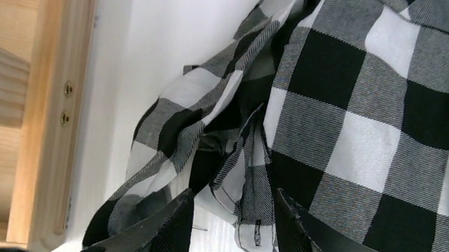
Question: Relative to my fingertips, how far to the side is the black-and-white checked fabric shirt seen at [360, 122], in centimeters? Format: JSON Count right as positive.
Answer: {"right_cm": 7.3}

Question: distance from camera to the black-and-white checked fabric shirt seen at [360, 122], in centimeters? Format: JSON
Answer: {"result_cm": 16.9}

